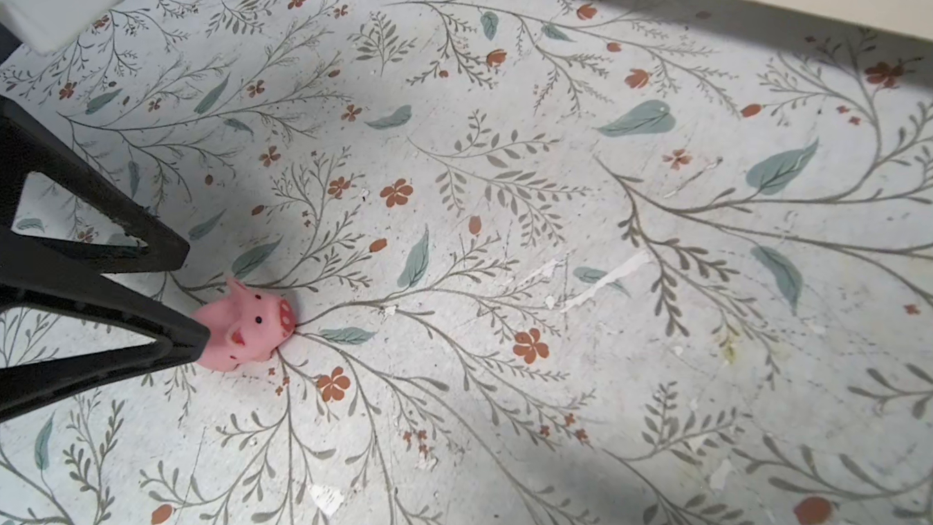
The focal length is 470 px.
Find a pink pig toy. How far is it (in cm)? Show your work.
Pixel: (249, 319)
Edge pixels: (202, 365), (272, 295)
Span in pixels = √((272 - 202)² + (365 - 295)²) = 99 px
True span ≈ 4.2 cm
Distance from the camera = focal length · true span / span in pixels = 470 · 4.2 / 99 = 19.9 cm
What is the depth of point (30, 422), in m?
0.247
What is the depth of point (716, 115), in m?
0.207
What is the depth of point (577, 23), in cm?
25.2
